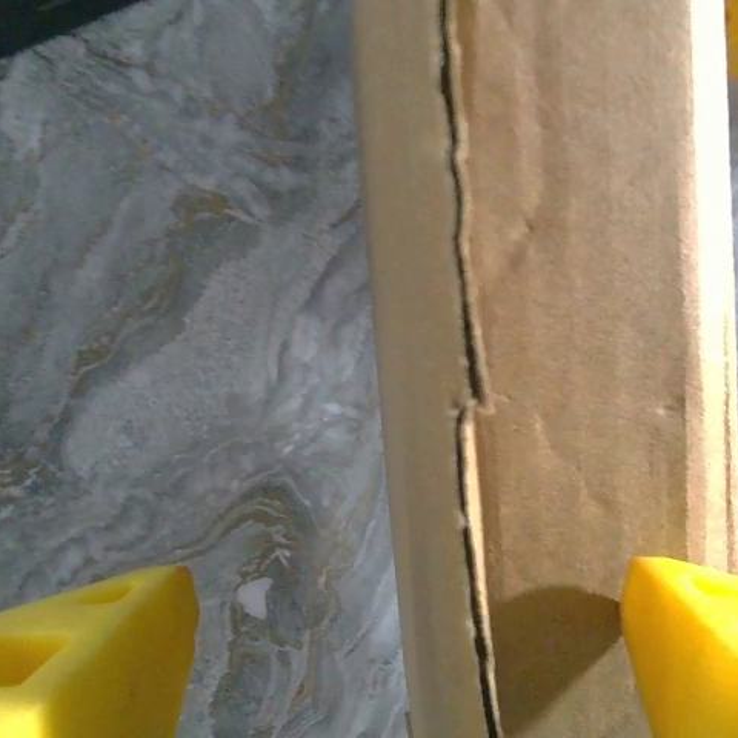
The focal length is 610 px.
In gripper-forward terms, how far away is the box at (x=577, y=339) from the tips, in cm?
1.2 cm.
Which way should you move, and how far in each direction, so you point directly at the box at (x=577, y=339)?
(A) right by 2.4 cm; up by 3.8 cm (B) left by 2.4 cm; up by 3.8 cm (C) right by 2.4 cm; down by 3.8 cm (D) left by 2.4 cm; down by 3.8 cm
(A)
